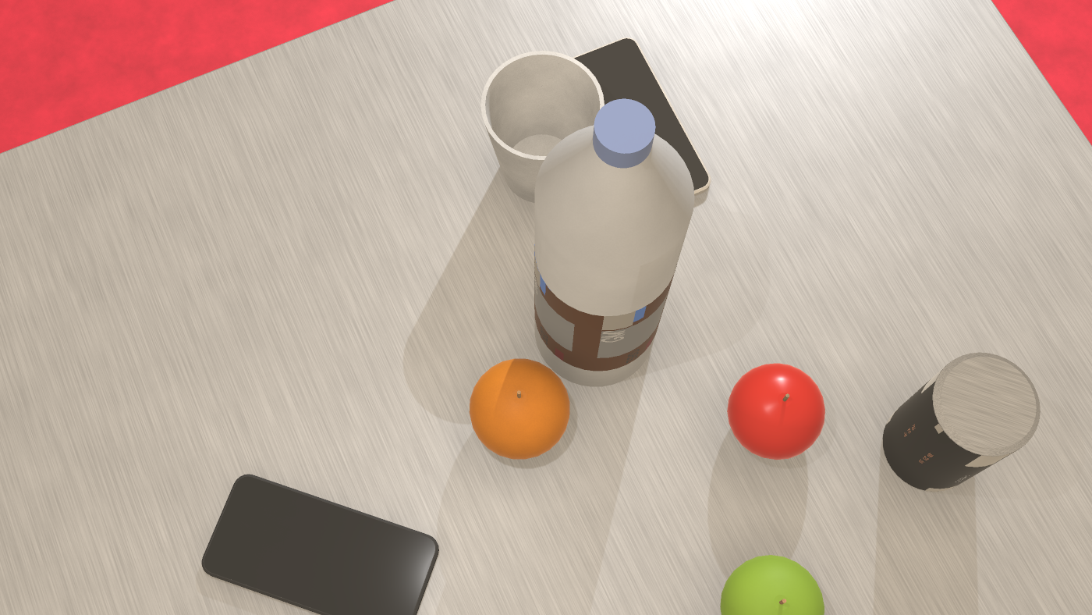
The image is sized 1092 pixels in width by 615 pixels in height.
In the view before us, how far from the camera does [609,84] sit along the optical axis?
936 mm

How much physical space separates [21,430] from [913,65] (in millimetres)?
729

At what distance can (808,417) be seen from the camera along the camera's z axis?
798 mm

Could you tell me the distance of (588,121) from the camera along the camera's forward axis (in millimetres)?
867

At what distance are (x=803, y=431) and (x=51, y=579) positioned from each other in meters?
0.517

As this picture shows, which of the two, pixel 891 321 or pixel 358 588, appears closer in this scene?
pixel 358 588

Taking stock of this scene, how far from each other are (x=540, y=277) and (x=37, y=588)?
40.8 cm

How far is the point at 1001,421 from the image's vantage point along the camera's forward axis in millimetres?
731

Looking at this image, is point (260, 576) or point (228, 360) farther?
point (228, 360)

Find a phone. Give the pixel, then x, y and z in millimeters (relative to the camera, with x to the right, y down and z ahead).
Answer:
(317, 552), at (-155, 167, 813)

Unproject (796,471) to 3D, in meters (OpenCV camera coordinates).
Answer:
(0.177, 0.115, 0.843)

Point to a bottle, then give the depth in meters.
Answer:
[607,243], 0.632 meters

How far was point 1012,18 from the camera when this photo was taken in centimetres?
202.4

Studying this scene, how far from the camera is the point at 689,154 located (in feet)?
3.006

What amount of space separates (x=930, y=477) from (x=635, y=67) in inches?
15.05

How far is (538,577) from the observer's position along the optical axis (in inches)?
32.16

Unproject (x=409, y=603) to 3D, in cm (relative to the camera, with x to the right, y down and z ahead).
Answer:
(-9.1, 19.8, 80.2)

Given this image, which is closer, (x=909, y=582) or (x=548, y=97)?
(x=909, y=582)

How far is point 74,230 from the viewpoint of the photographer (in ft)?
2.951
